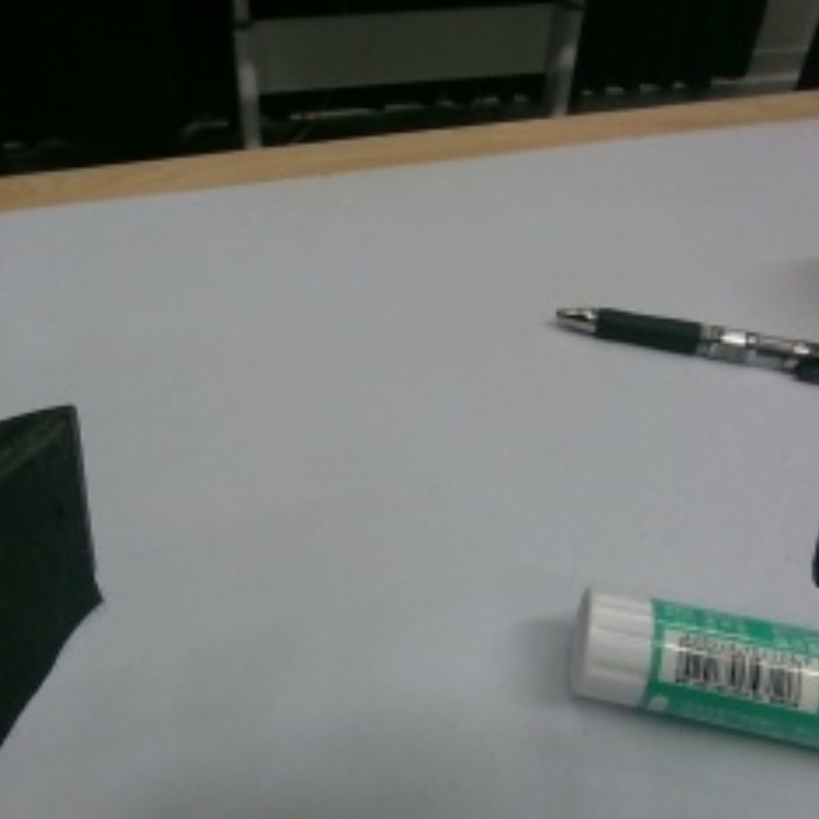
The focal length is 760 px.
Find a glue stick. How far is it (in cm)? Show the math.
Position in the image: (754, 677)
Edge pixels: (784, 735), (807, 632)
Size in the image = sqrt((807 - 784)**2 + (735 - 632)**2) = 106 px
True size ~ 2.3 cm
Depth = focal length * true size / size in the image = 760 * 2.3 / 106 = 16.5 cm
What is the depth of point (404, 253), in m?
0.35
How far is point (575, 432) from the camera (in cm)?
25.6
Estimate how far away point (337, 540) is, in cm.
21.9
